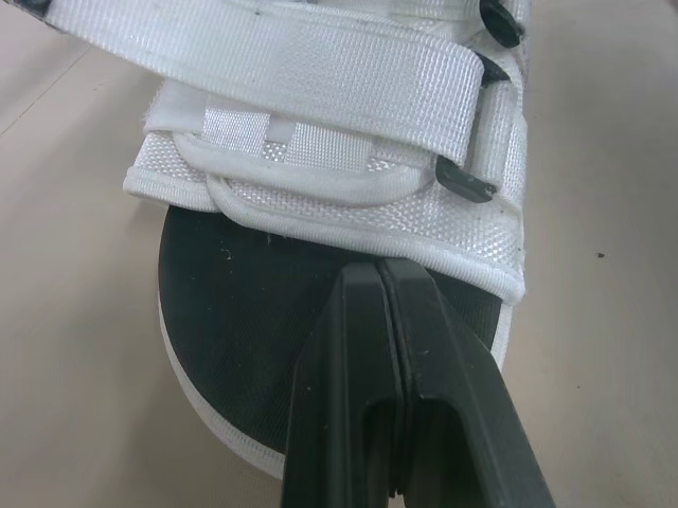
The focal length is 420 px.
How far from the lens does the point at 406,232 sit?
9.6 cm

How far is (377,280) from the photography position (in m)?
0.083

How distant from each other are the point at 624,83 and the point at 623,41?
1.37 inches

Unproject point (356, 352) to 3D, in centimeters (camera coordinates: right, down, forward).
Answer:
(0.2, 1.5, 6.1)

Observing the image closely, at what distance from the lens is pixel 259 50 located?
0.101 metres

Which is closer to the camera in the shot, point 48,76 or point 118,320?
point 118,320

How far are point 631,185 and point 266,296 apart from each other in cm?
11.6

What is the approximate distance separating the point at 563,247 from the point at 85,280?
0.483 feet

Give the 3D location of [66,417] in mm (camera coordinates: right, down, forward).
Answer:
(-70, 42, 106)

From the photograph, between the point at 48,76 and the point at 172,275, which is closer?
the point at 172,275

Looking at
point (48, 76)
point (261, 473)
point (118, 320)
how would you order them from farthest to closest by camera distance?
point (48, 76) > point (118, 320) > point (261, 473)

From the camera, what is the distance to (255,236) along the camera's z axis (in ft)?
0.352

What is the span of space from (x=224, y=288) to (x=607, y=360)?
0.092 m

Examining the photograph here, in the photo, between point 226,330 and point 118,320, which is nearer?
point 226,330

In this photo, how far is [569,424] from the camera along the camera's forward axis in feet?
0.290

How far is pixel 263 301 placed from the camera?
0.098 meters

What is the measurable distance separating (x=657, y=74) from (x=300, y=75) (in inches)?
6.07

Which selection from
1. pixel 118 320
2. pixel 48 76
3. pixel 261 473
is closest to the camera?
pixel 261 473

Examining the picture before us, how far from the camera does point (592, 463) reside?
0.274 ft

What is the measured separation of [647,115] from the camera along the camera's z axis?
14.9 cm

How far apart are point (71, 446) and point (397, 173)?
0.103 meters

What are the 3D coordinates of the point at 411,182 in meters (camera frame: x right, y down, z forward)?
(0.016, -0.016, 0.096)

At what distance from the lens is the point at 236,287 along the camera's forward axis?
101 mm
